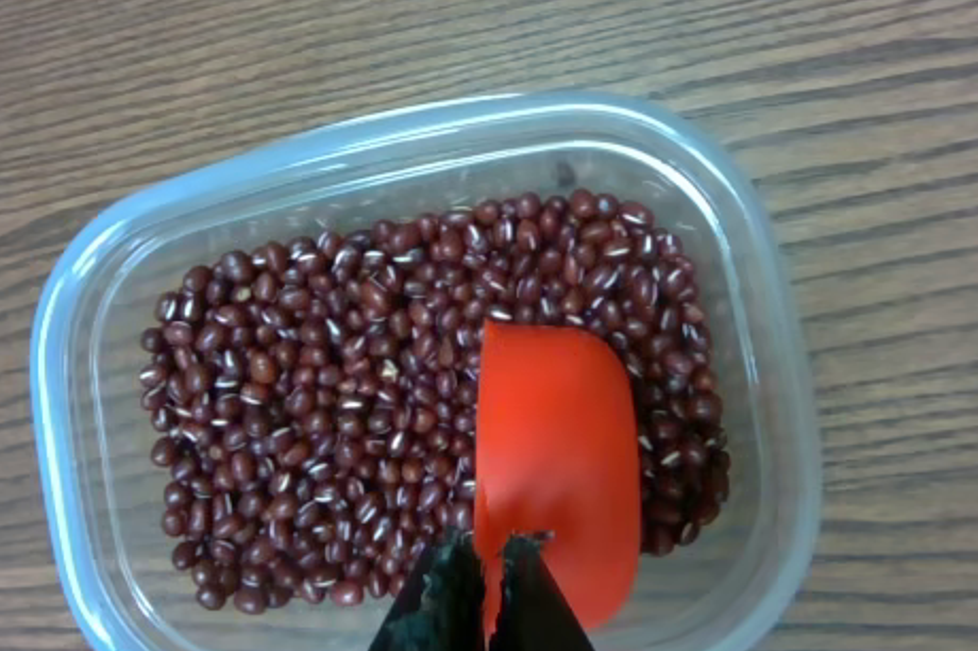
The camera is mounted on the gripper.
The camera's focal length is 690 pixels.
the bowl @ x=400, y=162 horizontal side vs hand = left
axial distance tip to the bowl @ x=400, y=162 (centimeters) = 6.8
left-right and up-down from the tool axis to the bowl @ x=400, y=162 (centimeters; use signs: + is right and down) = (-2.0, -4.3)
